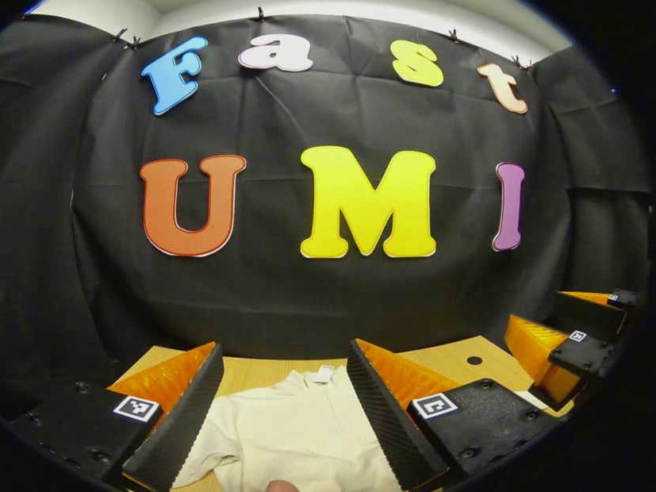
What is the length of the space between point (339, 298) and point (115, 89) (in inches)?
40.47

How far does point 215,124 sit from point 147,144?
0.218 m

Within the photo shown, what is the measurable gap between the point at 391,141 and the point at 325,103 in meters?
0.196

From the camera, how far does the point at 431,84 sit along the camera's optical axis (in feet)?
1.885

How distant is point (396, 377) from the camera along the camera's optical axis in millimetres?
101

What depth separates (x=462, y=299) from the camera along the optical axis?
25.52 inches

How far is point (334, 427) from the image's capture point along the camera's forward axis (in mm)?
356

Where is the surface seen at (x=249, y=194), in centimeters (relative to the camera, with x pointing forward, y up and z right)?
(54.9, 13.6, -17.8)

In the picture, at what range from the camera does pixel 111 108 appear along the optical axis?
0.457 m

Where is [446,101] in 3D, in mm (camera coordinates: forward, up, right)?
(587, 477, 380)

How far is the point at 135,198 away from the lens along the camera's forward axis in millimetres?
526

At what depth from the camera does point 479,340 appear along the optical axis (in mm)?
686

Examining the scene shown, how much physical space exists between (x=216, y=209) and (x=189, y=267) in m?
0.177

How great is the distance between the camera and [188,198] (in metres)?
0.543
